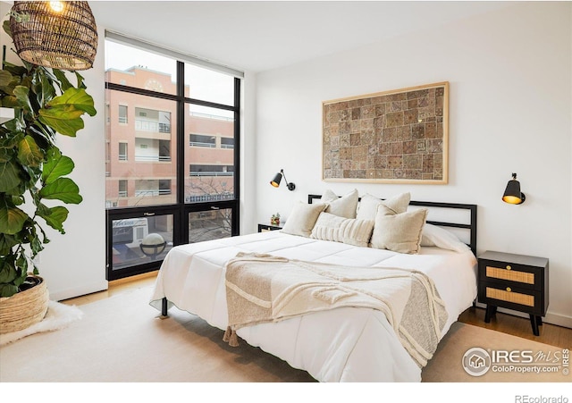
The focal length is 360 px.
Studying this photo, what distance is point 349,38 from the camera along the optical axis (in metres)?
3.75

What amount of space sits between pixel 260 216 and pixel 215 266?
262cm

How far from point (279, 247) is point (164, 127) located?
2273mm

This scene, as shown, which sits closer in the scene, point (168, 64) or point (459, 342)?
point (459, 342)

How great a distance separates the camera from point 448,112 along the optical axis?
3.37m

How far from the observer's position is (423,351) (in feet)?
6.58

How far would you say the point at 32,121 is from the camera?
267 centimetres

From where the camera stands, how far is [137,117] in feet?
13.4

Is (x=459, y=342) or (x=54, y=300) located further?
(x=54, y=300)

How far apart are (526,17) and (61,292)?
4694 mm

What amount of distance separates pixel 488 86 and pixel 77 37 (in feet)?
10.2

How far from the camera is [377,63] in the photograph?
384cm

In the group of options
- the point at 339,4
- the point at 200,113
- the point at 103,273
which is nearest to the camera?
the point at 339,4

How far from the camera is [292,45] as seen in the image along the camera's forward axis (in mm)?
3951

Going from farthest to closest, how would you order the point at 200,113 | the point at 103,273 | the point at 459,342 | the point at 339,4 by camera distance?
the point at 200,113 → the point at 103,273 → the point at 339,4 → the point at 459,342

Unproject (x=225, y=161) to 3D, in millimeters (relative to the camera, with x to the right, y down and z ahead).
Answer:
(-831, -554, 5023)

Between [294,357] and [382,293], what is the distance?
0.59 metres

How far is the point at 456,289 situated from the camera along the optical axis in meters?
2.62

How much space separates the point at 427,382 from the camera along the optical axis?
2.05 metres

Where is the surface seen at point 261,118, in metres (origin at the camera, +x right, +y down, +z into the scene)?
(-0.34, -1.15, 5.06)

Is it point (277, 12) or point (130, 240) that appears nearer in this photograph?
point (277, 12)

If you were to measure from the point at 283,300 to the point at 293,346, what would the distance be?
24 cm

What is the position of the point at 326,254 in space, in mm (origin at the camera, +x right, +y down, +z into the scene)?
(320, 415, 2873)
